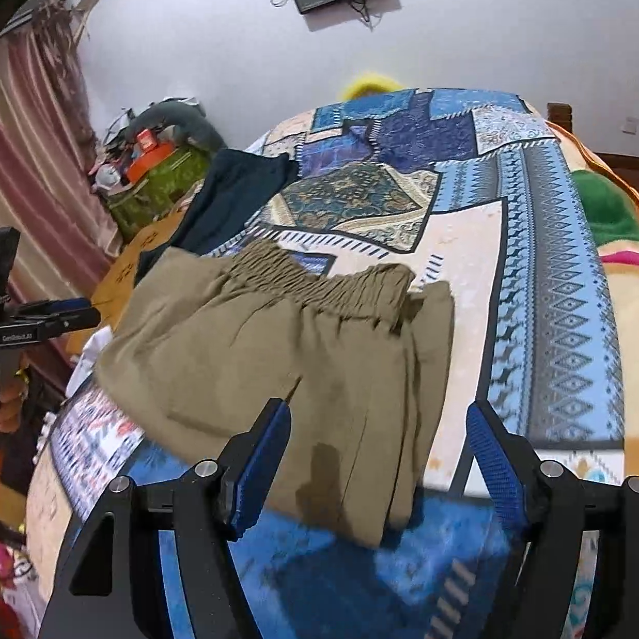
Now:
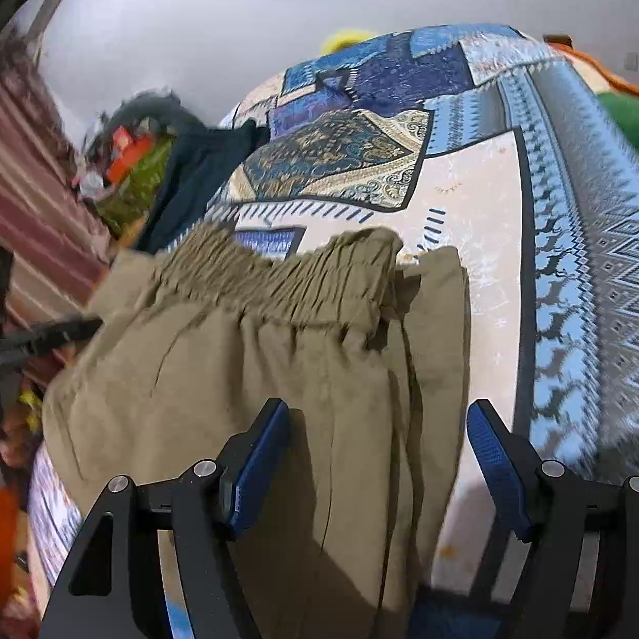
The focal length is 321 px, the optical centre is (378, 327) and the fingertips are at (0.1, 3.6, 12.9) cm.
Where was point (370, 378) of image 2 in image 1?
[392, 350]
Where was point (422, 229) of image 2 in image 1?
[425, 268]
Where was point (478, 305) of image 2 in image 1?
[460, 318]
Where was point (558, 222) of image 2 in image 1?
[519, 271]
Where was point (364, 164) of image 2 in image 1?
[384, 212]
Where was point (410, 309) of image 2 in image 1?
[416, 317]
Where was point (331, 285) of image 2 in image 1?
[369, 295]
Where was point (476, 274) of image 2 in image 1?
[460, 301]
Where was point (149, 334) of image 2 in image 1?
[224, 311]
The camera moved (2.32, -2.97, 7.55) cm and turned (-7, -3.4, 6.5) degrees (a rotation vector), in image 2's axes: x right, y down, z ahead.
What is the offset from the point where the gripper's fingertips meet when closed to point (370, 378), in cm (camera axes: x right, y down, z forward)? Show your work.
Same point in image 1: (392, 350)
Lens distortion: small
With the camera's turn undone = (392, 350) rotated by (7, 3.4, -6.5) degrees = (411, 308)
Parallax in y = 308 - 378 = -70 px
Pixels from centre = 308 - 327 = -19 px
Depth = (focal length * move down - pixels from centre * move ahead) / parallax = (321 * (-2.97) - (-19) * 7.55) / (-70) = (-953.37 - (-143.45)) / (-70) = -809.92 / (-70) = 11.6 cm
Right of the camera = (x - centre x) * depth / focal length = (370 - 378) * 11.6 / 321 = -0.3 cm
Down from the camera = (y - centre y) * depth / focal length = (378 - 327) * 11.6 / 321 = 1.8 cm
Offset = (right, down, depth) - fingertips = (-0.3, 1.8, 11.6) - (0.1, 3.6, 12.9) = (-0.4, -1.8, -1.3) cm
Would closing now pinch that exact spot? no
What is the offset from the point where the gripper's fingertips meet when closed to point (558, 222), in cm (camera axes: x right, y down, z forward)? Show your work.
Same point in image 1: (519, 271)
Lens distortion: too large to triangulate
Depth ≈ 14.3 cm
Right of the camera ≈ 9.5 cm
Down from the camera ≈ -5.5 cm
Offset = (right, down, depth) - fingertips = (9.5, -5.5, 14.3) - (0.1, 3.6, 12.9) = (9.4, -9.1, 1.4) cm
Would closing now pinch that exact spot? no
